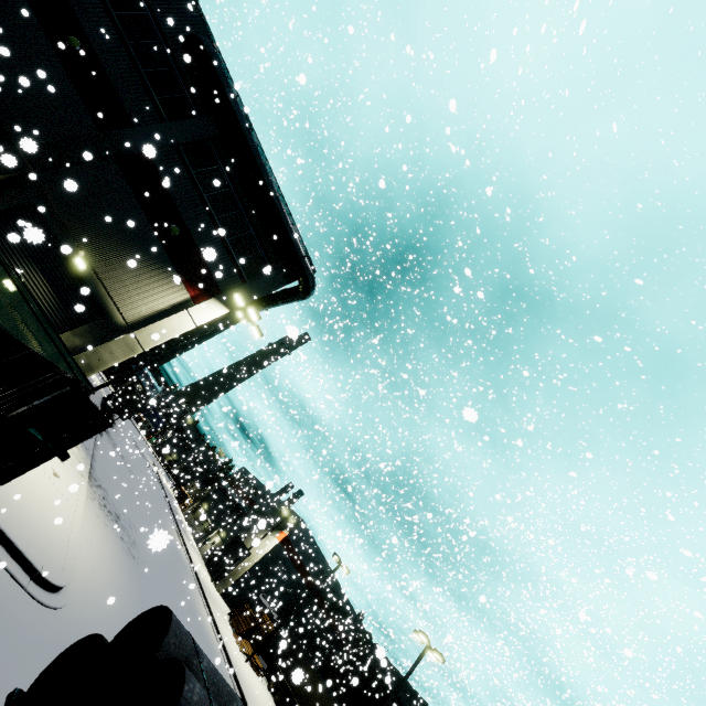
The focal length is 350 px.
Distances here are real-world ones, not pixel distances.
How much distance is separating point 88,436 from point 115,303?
12.0 meters

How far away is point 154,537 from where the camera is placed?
3.27 metres

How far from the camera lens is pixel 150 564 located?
19859mm

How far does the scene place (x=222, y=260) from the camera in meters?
18.2

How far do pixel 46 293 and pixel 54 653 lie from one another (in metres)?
12.8

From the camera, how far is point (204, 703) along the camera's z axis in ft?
11.2

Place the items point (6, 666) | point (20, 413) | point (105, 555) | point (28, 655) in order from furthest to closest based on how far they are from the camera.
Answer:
point (105, 555), point (28, 655), point (6, 666), point (20, 413)

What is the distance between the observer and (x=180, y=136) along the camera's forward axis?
1681cm

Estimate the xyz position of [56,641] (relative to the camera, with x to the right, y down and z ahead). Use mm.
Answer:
(-6817, 6640, 8125)

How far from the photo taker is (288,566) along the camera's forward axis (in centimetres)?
4109

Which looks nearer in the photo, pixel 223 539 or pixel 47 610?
pixel 47 610

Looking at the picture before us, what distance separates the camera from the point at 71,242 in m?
14.7

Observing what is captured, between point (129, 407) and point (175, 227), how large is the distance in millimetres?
31916

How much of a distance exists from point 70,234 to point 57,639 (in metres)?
14.2

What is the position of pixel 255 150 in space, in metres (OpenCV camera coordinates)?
(-4.90, -10.16, 17.72)

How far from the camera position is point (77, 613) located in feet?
31.7

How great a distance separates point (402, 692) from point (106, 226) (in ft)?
181

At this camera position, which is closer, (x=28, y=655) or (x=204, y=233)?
(x=28, y=655)

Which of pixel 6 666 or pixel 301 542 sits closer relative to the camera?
pixel 6 666

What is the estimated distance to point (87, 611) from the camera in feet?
33.6

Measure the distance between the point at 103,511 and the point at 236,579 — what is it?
2569cm

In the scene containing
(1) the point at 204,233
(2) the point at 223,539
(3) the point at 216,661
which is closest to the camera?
(3) the point at 216,661

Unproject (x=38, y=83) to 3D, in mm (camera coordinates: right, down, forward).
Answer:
(-12574, -10769, 14094)
